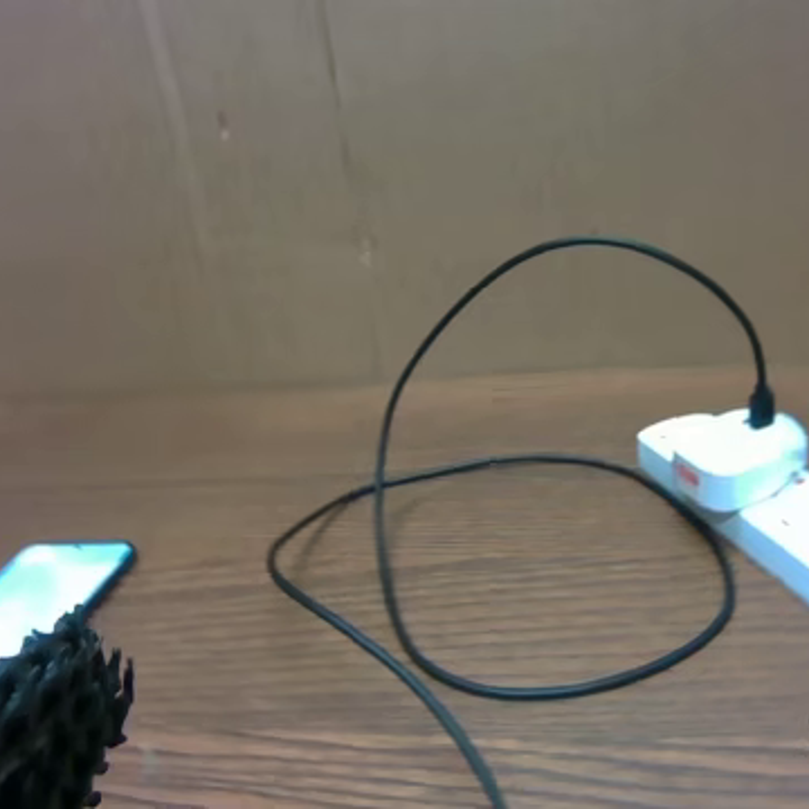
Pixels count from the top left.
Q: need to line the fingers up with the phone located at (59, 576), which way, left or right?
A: left
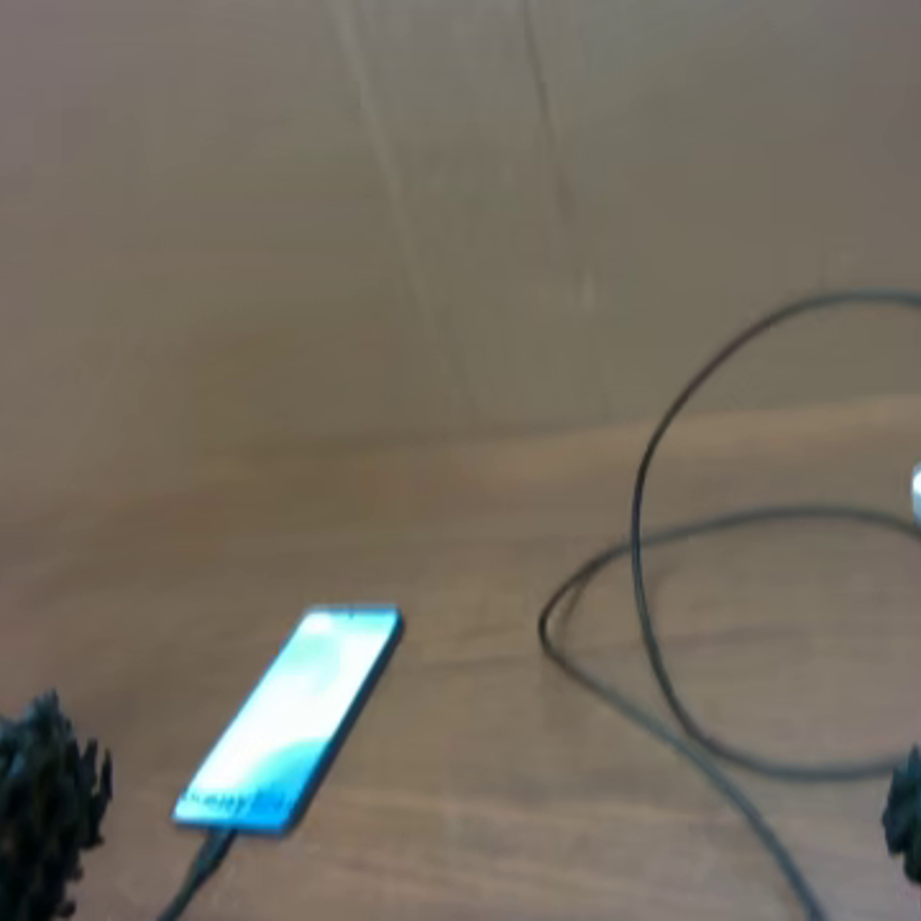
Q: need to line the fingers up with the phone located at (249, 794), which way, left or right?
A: left
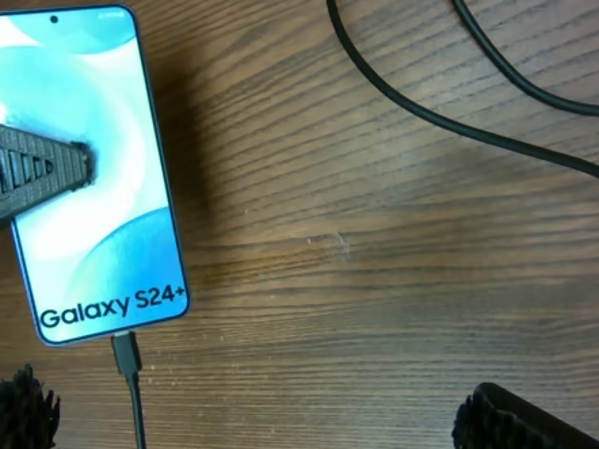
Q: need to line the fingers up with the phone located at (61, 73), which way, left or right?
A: left
